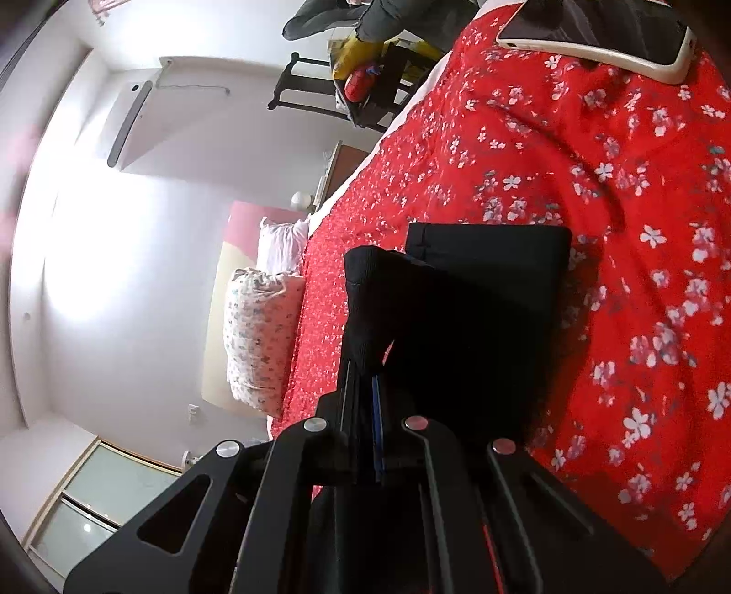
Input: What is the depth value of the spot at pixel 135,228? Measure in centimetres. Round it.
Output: Close to 164cm.
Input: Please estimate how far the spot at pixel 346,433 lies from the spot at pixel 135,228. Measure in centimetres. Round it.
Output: It comes to 246cm.
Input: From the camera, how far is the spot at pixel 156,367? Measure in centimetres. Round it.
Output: The spot at pixel 156,367 sits about 181cm away.
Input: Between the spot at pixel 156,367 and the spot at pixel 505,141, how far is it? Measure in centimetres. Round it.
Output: approx 251cm
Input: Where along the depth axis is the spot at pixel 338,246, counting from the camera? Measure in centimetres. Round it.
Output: 66cm, roughly.
